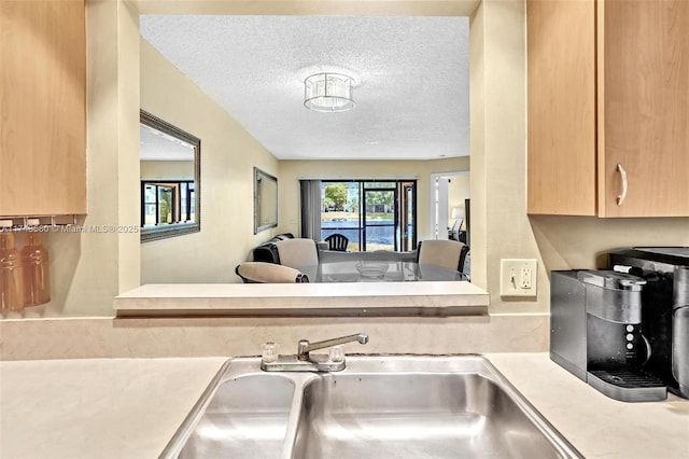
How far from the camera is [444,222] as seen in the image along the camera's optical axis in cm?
797

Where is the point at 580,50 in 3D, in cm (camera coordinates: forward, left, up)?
(87, -55, 42)

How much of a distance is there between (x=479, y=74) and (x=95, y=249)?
130 centimetres

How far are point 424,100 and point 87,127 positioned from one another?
2.99 metres

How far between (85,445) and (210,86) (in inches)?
113

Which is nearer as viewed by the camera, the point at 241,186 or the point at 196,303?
the point at 196,303

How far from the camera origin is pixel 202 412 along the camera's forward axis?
865 millimetres

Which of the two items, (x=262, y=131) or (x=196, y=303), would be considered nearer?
(x=196, y=303)

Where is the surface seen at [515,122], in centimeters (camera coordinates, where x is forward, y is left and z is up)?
(114, -52, 33)

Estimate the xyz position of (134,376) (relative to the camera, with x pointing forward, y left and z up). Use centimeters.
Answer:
(100, 57, -40)

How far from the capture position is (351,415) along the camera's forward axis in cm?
105

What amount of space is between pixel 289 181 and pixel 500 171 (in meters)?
6.75

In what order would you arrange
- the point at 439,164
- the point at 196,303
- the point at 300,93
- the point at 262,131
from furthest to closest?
the point at 439,164 > the point at 262,131 > the point at 300,93 > the point at 196,303

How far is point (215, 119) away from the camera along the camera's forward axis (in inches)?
138

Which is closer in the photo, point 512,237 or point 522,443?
point 522,443

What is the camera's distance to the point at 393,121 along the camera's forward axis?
4.31 meters

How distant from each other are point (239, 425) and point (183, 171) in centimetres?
218

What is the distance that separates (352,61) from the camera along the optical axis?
8.54 feet

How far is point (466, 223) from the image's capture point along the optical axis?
379 inches

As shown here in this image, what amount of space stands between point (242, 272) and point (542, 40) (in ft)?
7.54

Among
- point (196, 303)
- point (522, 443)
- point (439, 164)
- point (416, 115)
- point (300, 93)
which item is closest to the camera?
point (522, 443)

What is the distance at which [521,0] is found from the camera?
1.14m

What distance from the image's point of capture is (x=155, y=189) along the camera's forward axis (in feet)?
7.48
